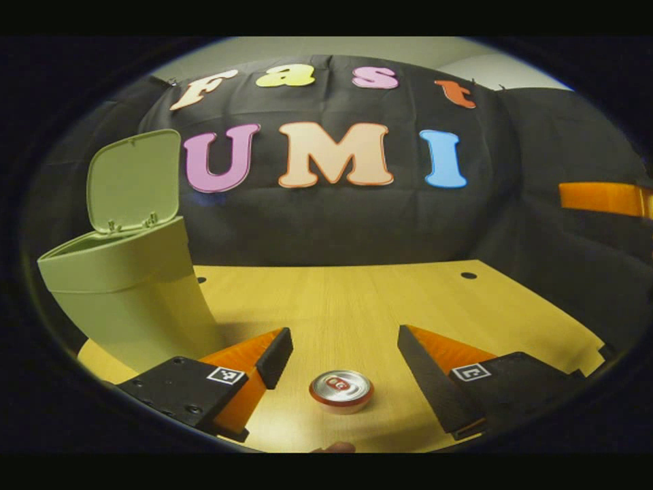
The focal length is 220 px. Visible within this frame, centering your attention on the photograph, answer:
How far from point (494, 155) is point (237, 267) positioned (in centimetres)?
108.4

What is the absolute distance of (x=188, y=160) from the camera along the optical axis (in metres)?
0.609

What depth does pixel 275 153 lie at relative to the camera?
61.2 centimetres

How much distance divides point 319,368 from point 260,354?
0.295m

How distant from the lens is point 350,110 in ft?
1.860

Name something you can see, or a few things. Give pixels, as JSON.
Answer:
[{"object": "garbage bin", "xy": [128, 299]}, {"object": "pop can", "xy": [341, 389]}]

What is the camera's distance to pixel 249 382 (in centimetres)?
7.6

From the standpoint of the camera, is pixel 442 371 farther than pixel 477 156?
No

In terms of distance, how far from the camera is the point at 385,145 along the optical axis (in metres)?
0.592

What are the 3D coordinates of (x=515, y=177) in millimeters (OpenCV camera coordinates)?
(724, -304, 546)

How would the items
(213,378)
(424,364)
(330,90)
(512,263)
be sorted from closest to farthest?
(213,378) < (424,364) < (330,90) < (512,263)

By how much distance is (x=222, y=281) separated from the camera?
673mm

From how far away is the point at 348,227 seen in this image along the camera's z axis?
0.694 metres

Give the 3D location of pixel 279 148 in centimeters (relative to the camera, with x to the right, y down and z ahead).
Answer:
(-15.6, -34.7, 60.6)

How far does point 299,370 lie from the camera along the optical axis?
1.078 ft

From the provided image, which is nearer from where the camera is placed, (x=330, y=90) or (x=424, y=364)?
(x=424, y=364)

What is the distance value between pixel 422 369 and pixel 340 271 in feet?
2.123

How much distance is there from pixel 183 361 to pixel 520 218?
1017mm
